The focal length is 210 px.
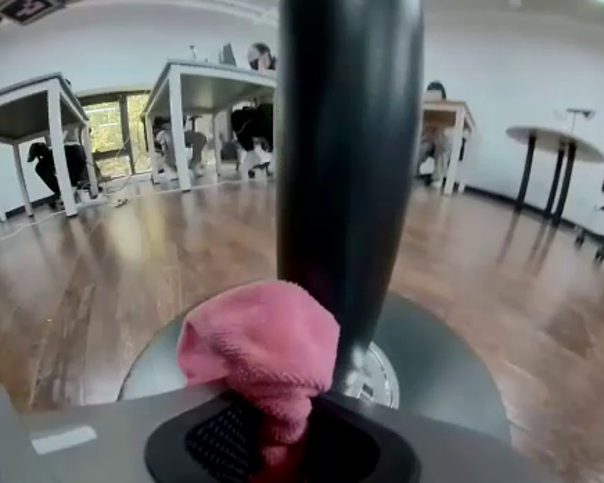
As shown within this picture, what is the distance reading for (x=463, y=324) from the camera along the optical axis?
19.9cm

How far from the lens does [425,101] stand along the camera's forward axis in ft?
4.697

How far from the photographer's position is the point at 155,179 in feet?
5.984

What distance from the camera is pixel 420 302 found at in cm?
23.9

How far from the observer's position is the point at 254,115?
5.128 feet

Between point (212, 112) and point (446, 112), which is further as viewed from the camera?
point (212, 112)

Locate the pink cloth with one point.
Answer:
[258, 356]

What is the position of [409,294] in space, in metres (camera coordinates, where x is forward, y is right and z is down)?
(0.256, 0.143, 0.066)

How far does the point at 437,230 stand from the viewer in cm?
54.6

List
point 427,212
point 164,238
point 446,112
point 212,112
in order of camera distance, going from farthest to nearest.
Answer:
point 212,112 > point 446,112 > point 427,212 > point 164,238

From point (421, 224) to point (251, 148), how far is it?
1603mm

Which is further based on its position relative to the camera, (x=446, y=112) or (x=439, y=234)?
(x=446, y=112)

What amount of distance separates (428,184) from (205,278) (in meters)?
2.612

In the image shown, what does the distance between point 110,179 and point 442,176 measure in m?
4.133

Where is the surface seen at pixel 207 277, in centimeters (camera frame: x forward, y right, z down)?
(29.0, -14.2, 5.1)

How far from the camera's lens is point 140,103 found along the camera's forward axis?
2.319 m

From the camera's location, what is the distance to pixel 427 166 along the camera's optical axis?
2448mm

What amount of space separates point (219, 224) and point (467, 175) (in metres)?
3.196
